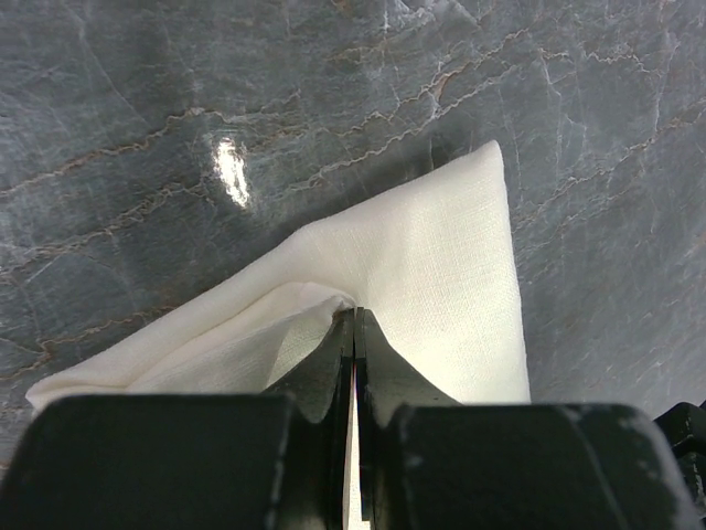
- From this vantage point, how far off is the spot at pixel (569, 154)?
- 186 millimeters
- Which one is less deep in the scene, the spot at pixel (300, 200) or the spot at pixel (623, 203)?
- The spot at pixel (300, 200)
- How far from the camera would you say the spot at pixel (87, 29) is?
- 93 millimeters
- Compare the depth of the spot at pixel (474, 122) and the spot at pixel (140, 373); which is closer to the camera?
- The spot at pixel (140, 373)
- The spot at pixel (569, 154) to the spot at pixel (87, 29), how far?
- 177 millimeters
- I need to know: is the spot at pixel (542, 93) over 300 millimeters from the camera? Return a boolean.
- False
